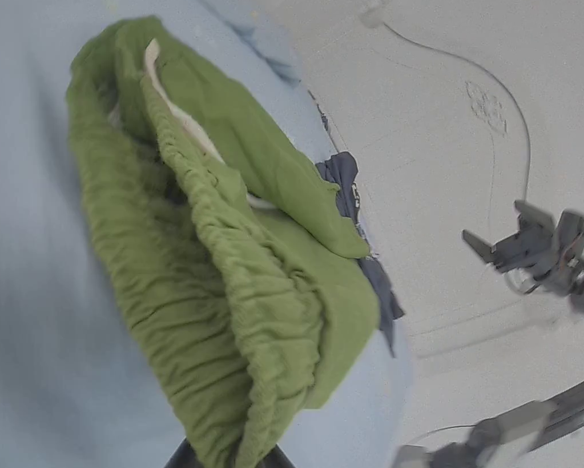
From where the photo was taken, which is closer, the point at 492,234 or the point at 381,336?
the point at 381,336

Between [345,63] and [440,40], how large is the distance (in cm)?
39.0

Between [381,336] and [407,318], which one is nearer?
[381,336]

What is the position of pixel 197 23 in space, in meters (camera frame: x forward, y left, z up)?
(0.419, 0.135, 0.348)

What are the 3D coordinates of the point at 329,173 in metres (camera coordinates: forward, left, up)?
(0.715, -0.089, 0.144)

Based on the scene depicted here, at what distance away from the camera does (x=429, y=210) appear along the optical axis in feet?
3.136

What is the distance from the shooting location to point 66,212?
0.351 ft

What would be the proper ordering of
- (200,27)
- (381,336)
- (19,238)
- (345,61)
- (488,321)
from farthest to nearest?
(345,61) > (488,321) > (381,336) > (200,27) > (19,238)

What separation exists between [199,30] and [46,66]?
1.184 ft

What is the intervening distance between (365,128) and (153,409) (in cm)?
115.9

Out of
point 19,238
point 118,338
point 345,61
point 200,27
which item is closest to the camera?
point 19,238

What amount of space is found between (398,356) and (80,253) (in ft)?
2.392

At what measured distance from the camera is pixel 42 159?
0.105 metres

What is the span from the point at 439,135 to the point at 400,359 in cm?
73.6

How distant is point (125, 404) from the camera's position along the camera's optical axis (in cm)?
9.3

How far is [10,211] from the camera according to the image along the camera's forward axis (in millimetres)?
83

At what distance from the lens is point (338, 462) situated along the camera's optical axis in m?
0.231

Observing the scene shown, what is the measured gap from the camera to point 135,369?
0.106m

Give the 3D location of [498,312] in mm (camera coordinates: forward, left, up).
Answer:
(804, -632, -209)

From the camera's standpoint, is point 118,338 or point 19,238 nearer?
point 19,238

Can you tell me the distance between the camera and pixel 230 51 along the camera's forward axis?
50.9 centimetres

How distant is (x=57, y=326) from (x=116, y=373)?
3.1cm

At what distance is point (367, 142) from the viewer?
3.593ft
